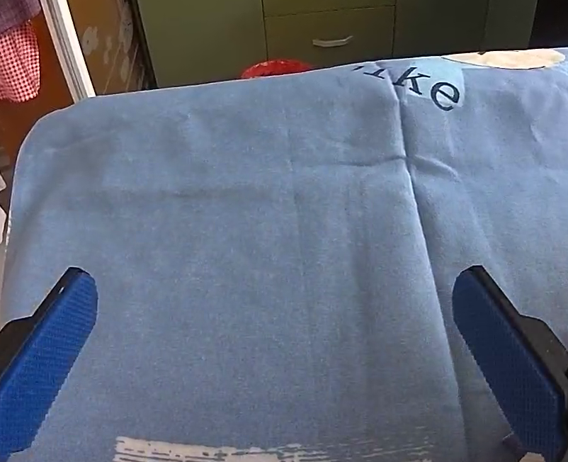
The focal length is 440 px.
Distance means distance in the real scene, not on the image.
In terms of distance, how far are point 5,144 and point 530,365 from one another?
1.11 metres

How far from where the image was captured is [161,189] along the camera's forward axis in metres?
0.23

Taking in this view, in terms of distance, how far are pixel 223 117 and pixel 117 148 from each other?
0.07m

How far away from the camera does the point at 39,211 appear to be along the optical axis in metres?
0.23

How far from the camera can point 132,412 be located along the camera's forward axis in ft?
0.52

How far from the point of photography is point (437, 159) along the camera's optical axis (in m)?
0.23

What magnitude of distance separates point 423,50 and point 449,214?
1500 mm

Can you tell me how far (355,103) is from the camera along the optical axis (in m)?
0.25

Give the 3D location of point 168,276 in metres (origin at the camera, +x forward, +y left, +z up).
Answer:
(0.199, 0.054, -0.022)

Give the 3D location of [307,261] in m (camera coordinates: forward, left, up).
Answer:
(0.202, -0.011, -0.014)

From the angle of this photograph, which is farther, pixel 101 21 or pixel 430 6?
pixel 430 6

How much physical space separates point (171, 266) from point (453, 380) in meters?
0.14

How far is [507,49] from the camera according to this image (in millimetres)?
1342

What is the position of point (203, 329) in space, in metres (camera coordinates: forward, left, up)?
(0.183, 0.034, -0.043)

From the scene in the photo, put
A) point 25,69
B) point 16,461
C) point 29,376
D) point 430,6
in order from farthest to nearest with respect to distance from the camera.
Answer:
point 430,6, point 25,69, point 16,461, point 29,376

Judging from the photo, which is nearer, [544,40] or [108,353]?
[108,353]

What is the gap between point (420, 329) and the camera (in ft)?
0.58

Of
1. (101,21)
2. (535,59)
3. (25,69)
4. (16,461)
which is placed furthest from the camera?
(101,21)

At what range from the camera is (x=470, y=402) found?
0.506ft

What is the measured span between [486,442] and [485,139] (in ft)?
0.56

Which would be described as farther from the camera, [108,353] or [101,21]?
[101,21]

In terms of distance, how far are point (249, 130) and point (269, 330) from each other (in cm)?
11.9

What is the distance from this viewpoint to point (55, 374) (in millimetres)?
87
